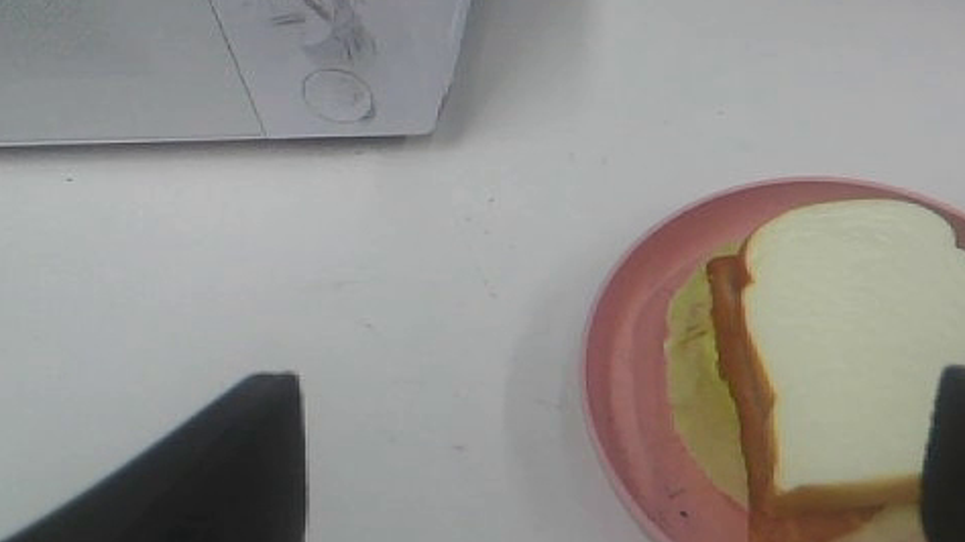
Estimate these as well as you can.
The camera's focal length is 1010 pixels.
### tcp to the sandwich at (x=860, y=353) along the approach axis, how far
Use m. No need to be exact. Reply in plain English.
0.24 metres ahead.

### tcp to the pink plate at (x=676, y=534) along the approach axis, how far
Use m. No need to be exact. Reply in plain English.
0.21 metres ahead.

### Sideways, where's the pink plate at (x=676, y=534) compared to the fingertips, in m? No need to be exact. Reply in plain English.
Maybe 0.03 metres right.

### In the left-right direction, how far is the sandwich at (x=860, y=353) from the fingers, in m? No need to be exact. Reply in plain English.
0.10 metres right, roughly.

